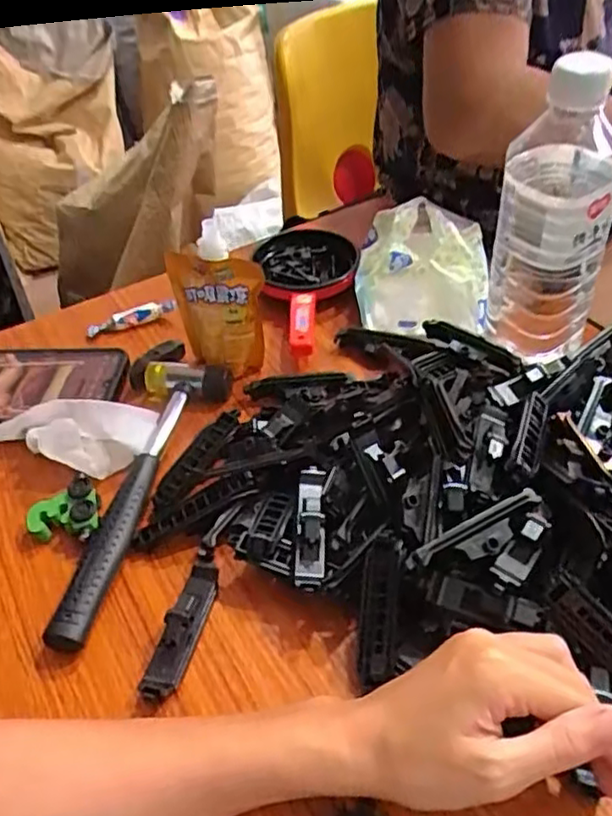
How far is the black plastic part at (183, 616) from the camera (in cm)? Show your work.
Edges: (212, 552), (152, 700)
Physical size ≈ 8.6 cm
Size in the image = sqrt((212 - 152)^2 + (700 - 552)^2) = 160 px
Focal length ≈ 670 px
Depth = focal length * physical size / size in the image = 670 * 8.6 / 160 = 36.0 cm
